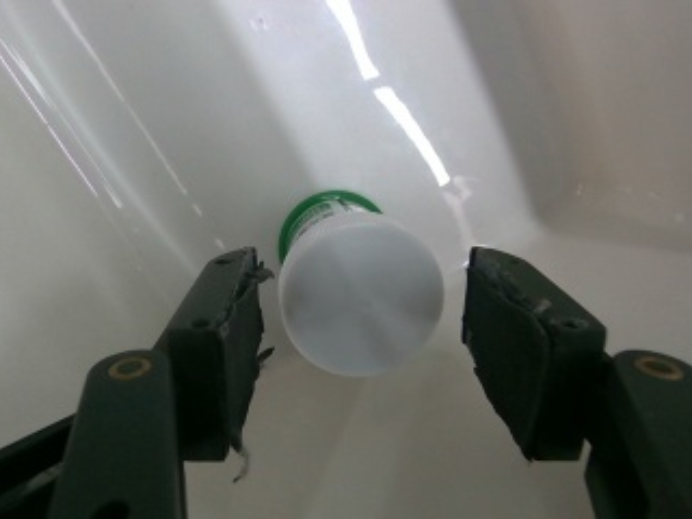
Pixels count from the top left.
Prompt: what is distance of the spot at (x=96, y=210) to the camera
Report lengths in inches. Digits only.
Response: 6.0

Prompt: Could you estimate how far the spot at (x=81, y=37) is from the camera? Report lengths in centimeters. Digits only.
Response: 13.8

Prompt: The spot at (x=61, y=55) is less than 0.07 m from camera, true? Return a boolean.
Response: False

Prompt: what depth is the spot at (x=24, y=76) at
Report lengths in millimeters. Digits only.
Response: 139

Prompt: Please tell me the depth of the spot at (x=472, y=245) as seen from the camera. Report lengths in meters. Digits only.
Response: 0.172

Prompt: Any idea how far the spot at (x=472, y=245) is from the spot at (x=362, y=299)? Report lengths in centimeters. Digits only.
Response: 9.4

